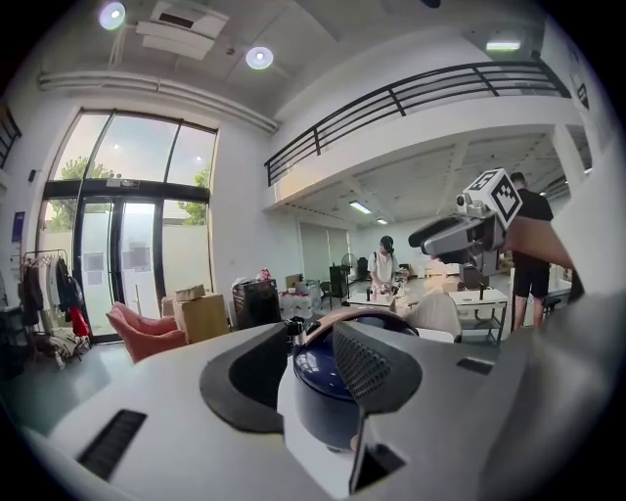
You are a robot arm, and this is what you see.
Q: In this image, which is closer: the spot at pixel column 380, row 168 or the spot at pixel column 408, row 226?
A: spot at pixel column 380, row 168
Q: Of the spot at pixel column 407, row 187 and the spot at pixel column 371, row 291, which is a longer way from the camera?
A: spot at pixel column 407, row 187
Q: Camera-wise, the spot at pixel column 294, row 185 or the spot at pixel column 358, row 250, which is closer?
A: spot at pixel column 294, row 185
